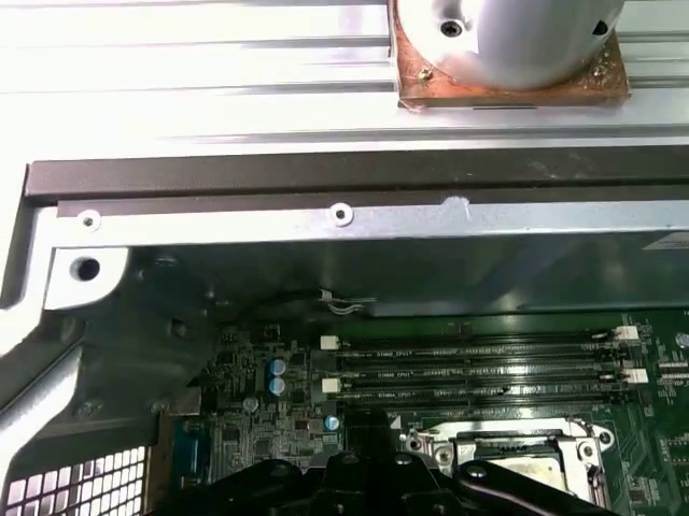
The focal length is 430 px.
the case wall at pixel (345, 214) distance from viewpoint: 8.4 centimeters.
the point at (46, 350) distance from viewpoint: 8.7 centimeters.
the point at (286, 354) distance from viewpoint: 22.2 centimeters.
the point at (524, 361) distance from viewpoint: 21.9 centimeters.
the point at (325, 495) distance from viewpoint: 9.3 centimeters.
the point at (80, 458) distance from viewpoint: 13.1 centimeters.
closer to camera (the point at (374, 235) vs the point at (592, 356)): The point at (374, 235).
